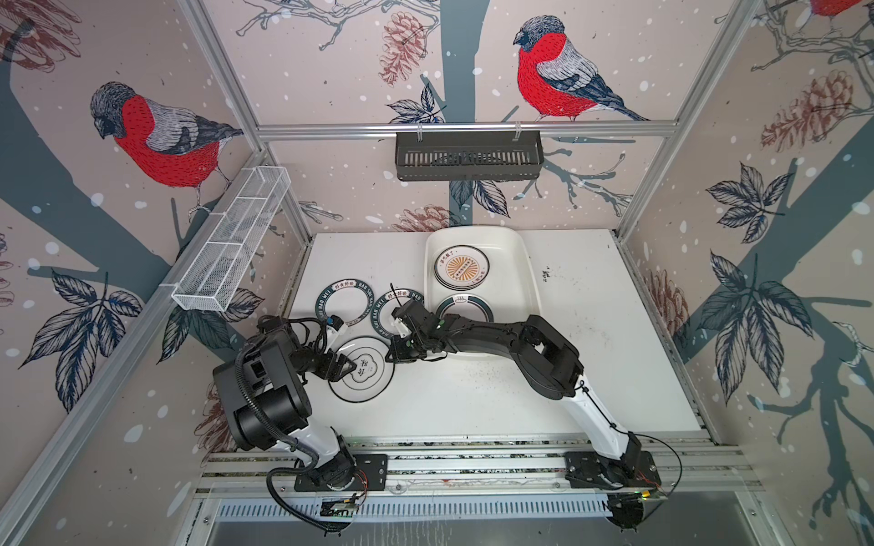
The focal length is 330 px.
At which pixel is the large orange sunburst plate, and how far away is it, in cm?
(458, 268), 110.3 cm
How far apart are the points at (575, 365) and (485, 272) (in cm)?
51.8
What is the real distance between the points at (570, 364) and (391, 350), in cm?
47.9
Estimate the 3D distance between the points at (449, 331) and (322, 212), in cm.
76.1
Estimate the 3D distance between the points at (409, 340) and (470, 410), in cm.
24.2
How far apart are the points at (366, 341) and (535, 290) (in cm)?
50.7
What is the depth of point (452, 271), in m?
1.089
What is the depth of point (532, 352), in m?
0.568
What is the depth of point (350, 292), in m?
1.073
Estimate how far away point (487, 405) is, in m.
0.847
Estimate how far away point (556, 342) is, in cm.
59.3
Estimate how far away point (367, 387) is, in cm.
87.2
